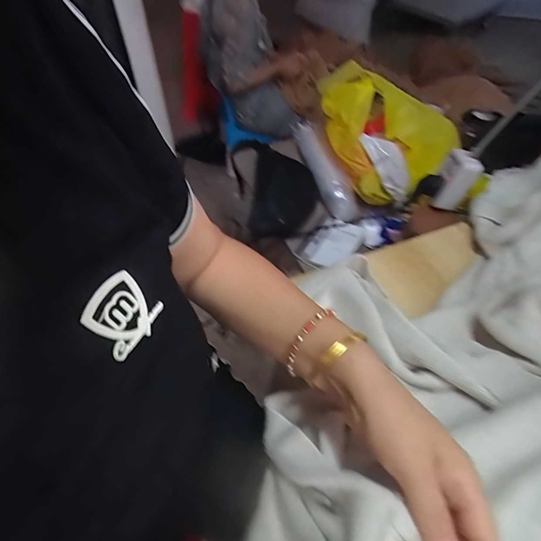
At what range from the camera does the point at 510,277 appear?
0.41 meters

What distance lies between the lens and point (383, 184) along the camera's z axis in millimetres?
722

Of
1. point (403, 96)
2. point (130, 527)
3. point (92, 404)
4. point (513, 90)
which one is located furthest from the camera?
point (513, 90)

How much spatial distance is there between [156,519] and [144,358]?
0.665ft

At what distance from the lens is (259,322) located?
30.9 cm

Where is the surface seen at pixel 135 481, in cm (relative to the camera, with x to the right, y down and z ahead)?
(-17.9, 27.9, 45.4)

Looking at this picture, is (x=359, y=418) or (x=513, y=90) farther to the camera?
(x=513, y=90)

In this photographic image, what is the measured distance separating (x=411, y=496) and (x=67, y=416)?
1.437ft

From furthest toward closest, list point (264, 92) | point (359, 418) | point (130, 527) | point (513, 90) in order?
point (513, 90) > point (264, 92) > point (130, 527) > point (359, 418)

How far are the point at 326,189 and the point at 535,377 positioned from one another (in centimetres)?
53.7

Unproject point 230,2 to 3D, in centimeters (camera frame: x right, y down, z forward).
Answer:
(-12.3, -82.3, 105.5)

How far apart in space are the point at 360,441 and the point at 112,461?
344 millimetres

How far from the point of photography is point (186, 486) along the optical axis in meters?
0.46

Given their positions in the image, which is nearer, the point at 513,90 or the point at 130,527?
the point at 130,527

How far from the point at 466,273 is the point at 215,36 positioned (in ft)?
3.64

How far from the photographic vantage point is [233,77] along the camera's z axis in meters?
1.18

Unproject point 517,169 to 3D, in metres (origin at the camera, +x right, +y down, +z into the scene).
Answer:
(0.430, -0.176, 0.598)

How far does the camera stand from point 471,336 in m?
0.37

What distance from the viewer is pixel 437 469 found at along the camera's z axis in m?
0.21

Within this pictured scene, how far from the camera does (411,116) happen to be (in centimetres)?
71.7

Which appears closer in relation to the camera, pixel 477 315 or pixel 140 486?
pixel 477 315

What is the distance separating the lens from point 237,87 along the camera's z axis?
1210mm

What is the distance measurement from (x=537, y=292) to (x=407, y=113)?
0.50 m
